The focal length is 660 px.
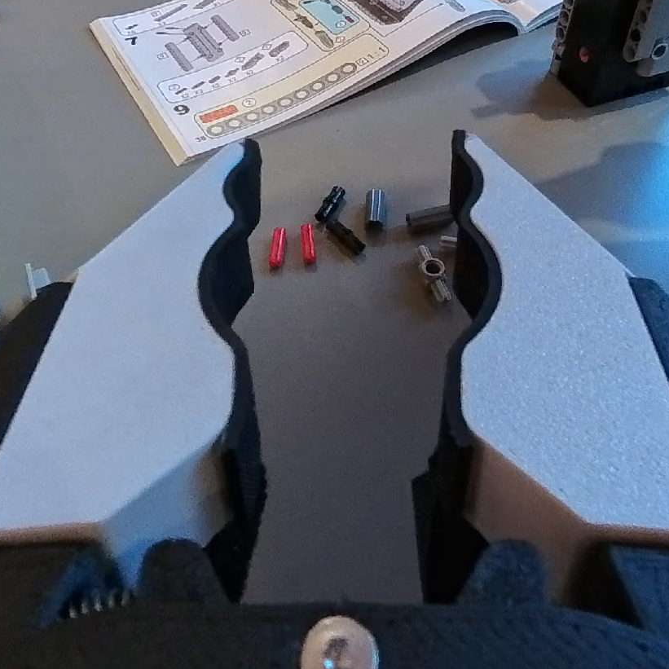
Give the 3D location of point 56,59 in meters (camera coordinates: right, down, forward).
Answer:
(-0.132, -0.133, 0.298)

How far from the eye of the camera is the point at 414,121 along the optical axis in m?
0.264

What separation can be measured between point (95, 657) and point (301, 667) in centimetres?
1.6

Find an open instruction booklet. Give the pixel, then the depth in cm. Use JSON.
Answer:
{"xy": [297, 28], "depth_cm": 29.4}

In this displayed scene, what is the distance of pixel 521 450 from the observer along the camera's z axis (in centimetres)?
7.3

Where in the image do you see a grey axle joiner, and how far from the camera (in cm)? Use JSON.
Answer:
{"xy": [434, 275], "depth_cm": 21.1}

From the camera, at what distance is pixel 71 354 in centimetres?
8.5

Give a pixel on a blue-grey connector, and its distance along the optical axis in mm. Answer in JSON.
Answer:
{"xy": [376, 206], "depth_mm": 229}

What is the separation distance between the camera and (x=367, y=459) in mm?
187

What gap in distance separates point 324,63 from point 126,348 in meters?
0.231

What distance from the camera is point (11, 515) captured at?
0.070m

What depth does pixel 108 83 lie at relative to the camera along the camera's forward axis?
0.287m

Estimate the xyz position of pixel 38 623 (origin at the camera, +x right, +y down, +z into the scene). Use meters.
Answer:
(-0.025, 0.023, 0.063)

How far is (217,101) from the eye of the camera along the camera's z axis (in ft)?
0.898

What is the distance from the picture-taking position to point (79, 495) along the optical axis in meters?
0.071
